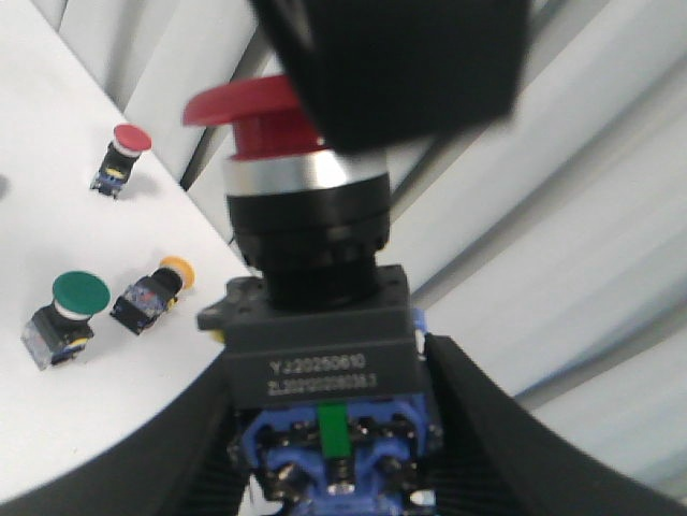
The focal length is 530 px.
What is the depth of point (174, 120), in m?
0.647
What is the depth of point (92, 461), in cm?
6.8
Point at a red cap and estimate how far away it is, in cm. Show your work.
Pixel: (273, 128)
Edge pixels: (247, 79), (257, 158)
Size in pixels = √((257 - 247)² + (158 - 79)²) = 80 px
Physical size ≈ 1.2 cm
Distance from the camera = focal length × physical size / size in pixels = 530 × 1.2 / 80 = 8.0 cm
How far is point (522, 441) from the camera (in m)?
0.074
